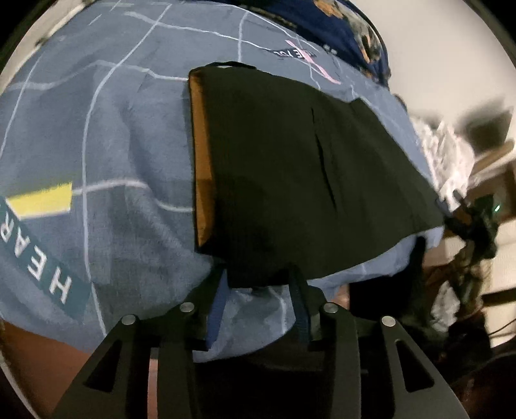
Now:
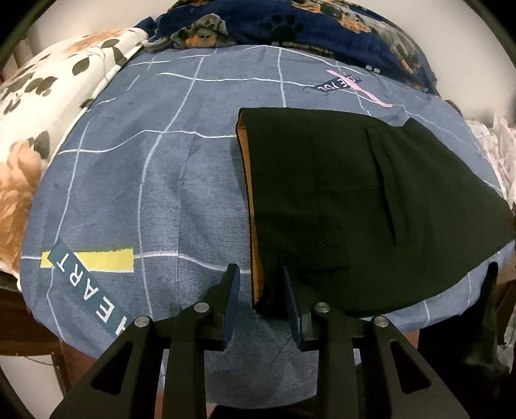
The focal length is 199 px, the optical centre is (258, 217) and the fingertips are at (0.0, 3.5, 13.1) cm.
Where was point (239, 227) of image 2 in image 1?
[183, 164]
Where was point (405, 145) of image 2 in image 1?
[349, 121]
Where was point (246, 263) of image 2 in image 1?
[187, 201]
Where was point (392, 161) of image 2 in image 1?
[335, 133]
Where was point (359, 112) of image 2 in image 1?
[308, 82]
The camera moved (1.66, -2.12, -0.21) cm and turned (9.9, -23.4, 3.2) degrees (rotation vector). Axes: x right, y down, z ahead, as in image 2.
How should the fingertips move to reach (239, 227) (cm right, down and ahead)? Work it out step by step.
Same point in image 1: (183, 164)
Lens distortion: too large to triangulate
Estimated depth ≈ 14.6 cm
Right of the camera = (x − centre x) × depth / focal length = (239 − 258) × 14.6 / 199 = -1.4 cm
Down from the camera = (y − centre y) × depth / focal length = (227 − 217) × 14.6 / 199 = 0.7 cm
From the fingertips = (right, down, depth) − fingertips = (-1.4, 0.7, 14.6) − (0.0, 3.5, 13.1) = (-1.4, -2.8, 1.5) cm
Between the fingers? no
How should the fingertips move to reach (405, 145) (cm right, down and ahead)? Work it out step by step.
Same point in image 1: (349, 121)
Lens distortion: too large to triangulate
Estimated depth ≈ 14.8 cm
Right of the camera ≈ 14.6 cm
Down from the camera ≈ -7.2 cm
From the fingertips = (right, down, depth) − fingertips = (14.6, -7.2, 14.8) − (0.0, 3.5, 13.1) = (14.6, -10.7, 1.7) cm
Between the fingers? no
